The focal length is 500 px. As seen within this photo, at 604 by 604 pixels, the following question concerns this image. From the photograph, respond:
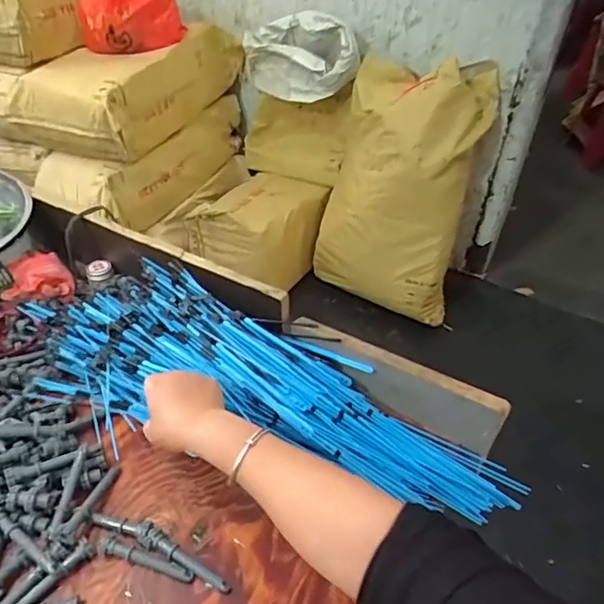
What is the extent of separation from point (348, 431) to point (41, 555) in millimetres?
329

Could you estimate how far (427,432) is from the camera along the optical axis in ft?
2.061

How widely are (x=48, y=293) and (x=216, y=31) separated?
142.8cm

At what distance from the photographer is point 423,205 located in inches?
62.98

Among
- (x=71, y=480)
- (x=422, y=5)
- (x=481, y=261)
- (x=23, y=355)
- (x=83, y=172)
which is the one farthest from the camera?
(x=481, y=261)

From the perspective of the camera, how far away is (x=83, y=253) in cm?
84.3

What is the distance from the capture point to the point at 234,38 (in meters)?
1.914

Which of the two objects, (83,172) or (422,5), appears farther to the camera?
(83,172)

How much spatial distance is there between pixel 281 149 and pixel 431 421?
1.589 m

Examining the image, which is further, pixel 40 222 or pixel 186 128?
pixel 186 128

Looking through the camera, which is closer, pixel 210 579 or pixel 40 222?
pixel 210 579

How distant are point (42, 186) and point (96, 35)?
0.527 meters

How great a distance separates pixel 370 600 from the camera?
0.353 meters

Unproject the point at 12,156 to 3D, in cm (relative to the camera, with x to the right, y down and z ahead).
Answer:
(-107.9, -54.0, 187.0)

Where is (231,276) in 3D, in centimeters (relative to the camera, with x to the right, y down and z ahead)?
(-9.5, -3.4, 67.5)

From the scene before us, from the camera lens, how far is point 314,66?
1.691 m

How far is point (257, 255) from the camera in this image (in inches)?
67.64

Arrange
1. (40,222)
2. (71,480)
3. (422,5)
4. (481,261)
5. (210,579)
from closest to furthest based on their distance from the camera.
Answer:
(210,579) < (71,480) < (40,222) < (422,5) < (481,261)

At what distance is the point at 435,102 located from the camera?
1503 mm

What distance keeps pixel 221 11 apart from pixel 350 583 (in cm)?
199.7

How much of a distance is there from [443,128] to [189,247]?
36.70 inches

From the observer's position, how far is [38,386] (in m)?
0.624

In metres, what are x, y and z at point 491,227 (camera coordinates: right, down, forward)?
(0.710, -0.281, 1.885)
